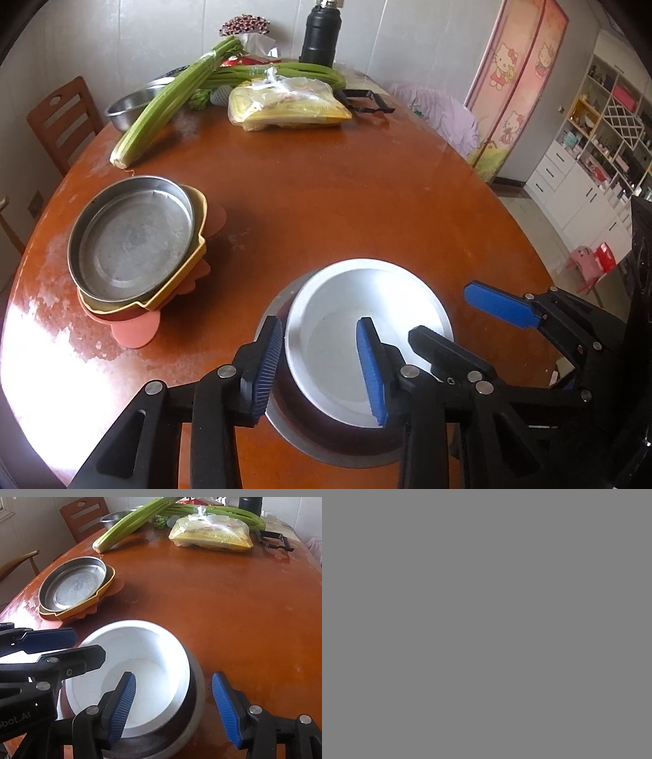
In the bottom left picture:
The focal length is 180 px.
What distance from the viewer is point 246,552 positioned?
0.400 meters

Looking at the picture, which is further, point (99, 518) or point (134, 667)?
point (99, 518)

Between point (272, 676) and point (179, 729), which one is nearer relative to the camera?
point (179, 729)

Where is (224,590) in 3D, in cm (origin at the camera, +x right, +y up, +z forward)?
(11.2, 6.7, 29.7)

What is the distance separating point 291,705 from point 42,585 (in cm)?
43.5

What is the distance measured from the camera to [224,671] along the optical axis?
19.9 centimetres

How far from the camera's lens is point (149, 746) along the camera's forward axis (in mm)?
118

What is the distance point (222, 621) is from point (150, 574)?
0.176 metres

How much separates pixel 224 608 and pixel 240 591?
0.209 feet

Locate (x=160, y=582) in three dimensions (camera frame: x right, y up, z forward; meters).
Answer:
(-0.001, 0.084, 0.324)

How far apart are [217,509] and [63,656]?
2.007 ft

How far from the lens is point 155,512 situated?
469mm

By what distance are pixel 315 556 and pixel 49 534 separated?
1.841 metres

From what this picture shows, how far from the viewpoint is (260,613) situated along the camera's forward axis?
25.4cm

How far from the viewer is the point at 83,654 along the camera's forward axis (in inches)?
4.54

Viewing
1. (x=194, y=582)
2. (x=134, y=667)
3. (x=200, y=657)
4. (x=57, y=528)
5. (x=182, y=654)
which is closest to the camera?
(x=182, y=654)

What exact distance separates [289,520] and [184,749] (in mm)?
1309

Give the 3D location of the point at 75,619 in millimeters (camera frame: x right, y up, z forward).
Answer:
(-134, 13, 253)

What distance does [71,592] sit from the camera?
28.9cm

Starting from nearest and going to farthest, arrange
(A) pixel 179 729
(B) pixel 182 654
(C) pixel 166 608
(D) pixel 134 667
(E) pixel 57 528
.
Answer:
(A) pixel 179 729
(B) pixel 182 654
(D) pixel 134 667
(C) pixel 166 608
(E) pixel 57 528

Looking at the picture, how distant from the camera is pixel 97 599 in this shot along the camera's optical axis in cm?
24.9

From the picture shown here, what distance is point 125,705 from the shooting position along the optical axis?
0.092 metres

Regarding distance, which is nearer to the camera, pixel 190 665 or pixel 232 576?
pixel 190 665
